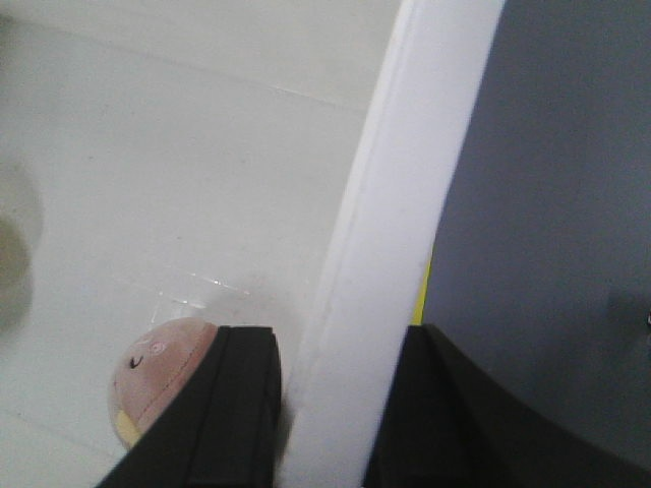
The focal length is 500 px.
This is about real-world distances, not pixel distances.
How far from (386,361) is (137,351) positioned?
37.8 centimetres

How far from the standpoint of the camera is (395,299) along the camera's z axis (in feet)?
0.26

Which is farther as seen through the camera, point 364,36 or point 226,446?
point 364,36

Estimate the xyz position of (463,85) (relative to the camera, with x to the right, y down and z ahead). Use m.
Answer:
(0.022, -0.023, 0.080)

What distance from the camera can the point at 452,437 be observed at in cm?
7.9

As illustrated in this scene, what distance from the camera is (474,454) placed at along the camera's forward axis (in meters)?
0.07

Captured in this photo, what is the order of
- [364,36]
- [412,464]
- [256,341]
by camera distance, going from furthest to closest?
[364,36], [256,341], [412,464]

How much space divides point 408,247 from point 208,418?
0.04m

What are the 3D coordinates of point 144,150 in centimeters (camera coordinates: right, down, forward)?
(-13.7, -5.9, 38.6)

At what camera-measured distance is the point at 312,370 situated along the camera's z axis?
0.251ft

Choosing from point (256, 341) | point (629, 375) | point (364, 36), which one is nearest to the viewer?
point (256, 341)

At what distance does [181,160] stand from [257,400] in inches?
12.48

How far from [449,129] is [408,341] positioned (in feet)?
0.15

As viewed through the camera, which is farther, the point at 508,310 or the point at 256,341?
the point at 508,310

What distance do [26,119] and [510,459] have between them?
60.7cm

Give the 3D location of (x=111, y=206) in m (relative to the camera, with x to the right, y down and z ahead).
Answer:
(-0.172, -0.017, 0.408)

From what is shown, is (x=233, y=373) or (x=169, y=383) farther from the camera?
(x=169, y=383)

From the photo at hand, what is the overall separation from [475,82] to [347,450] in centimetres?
6.0

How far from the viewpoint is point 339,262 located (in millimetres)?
78

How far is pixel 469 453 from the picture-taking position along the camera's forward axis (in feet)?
0.24

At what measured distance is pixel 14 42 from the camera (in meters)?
0.63

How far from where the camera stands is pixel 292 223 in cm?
40.6

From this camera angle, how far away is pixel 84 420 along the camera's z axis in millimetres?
509
